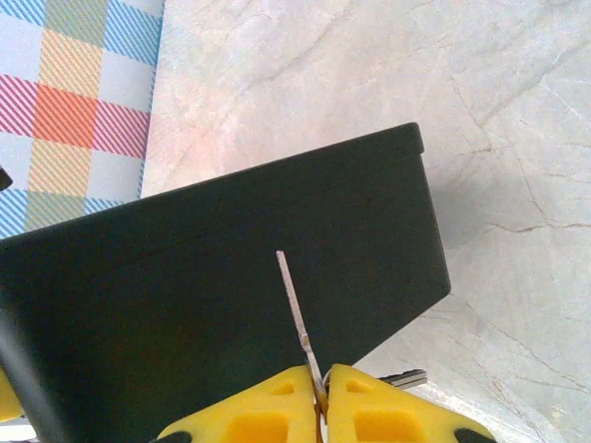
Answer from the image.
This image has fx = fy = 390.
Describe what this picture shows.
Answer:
A yellow gripper holds what looks like a thin metal key above a long black box or bin, with a pale marbled surface and a colourful checked covering around it.
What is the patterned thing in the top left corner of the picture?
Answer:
It looks like a piece of checked cloth or table covering in blue, orange, red and white.
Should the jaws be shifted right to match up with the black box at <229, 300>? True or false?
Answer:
False.
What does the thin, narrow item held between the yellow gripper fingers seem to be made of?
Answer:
It seems to be made of metal.
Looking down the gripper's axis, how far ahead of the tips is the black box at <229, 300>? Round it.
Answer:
0.04 m.
